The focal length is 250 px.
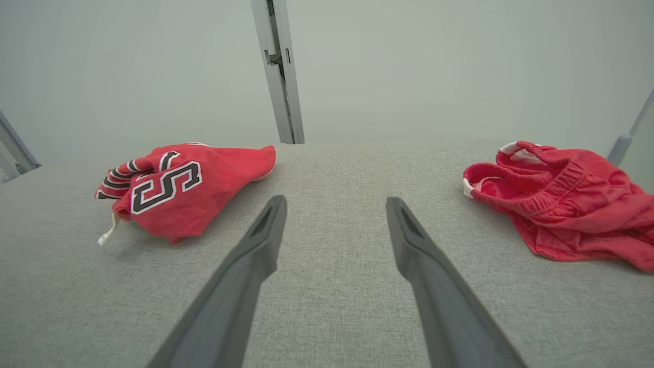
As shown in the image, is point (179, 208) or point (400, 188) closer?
point (179, 208)

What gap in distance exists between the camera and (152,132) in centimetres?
80.1

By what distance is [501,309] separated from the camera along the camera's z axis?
18.0 cm

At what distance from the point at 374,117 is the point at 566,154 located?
1.647ft

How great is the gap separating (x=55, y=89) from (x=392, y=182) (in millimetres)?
1063

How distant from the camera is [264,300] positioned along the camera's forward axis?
201 millimetres

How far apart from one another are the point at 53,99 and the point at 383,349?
1153 millimetres

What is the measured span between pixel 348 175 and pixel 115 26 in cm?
77.3

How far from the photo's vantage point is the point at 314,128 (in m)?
0.751

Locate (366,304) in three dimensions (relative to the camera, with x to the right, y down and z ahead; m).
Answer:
(0.031, 0.092, 0.192)

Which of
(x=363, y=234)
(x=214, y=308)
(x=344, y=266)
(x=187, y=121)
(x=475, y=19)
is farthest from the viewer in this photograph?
(x=187, y=121)

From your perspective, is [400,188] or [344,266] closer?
[344,266]

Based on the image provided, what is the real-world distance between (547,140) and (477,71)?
1.010 ft

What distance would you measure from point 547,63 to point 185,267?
2.818ft

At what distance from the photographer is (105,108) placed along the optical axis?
76.7 cm

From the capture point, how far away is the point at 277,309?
7.63 inches

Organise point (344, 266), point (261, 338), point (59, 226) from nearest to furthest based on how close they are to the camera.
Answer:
point (261, 338) → point (344, 266) → point (59, 226)

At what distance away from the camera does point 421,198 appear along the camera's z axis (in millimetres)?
287

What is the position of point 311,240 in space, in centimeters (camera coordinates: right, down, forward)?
(-1.3, 5.6, 24.5)

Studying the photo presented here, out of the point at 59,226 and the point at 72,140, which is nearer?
the point at 59,226

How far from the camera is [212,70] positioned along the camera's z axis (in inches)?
26.86

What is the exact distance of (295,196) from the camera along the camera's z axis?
1.001ft

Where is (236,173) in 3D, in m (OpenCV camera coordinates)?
(-0.097, -0.011, 0.275)
